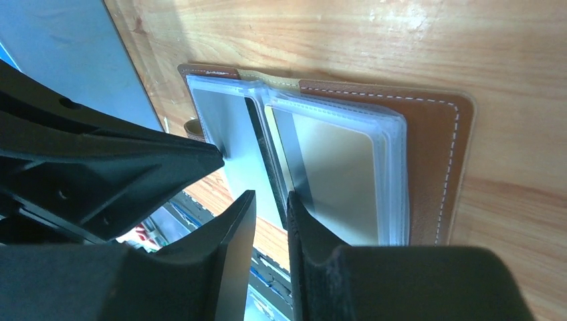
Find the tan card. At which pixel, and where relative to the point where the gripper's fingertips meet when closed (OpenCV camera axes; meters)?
(334, 174), offset (0.027, -0.014, -0.038)

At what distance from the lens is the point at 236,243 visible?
88mm

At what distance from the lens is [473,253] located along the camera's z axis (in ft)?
0.109

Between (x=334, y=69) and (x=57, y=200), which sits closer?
(x=334, y=69)

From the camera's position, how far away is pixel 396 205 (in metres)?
0.100

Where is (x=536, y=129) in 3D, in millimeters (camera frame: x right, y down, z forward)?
(63, -7, 70)

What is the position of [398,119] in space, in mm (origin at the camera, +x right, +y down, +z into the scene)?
(35, -12, 86)

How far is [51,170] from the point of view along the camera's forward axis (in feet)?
0.433

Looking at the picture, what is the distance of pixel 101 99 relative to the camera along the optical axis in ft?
0.735

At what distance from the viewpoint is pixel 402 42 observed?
81 millimetres

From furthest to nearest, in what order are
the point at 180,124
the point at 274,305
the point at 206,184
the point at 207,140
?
1. the point at 274,305
2. the point at 206,184
3. the point at 180,124
4. the point at 207,140

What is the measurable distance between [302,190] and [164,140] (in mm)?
80

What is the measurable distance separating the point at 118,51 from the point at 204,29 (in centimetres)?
11.9

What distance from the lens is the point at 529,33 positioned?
0.202 ft

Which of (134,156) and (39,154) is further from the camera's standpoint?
(134,156)

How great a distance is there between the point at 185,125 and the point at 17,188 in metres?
0.111

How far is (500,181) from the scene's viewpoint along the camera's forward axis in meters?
0.083
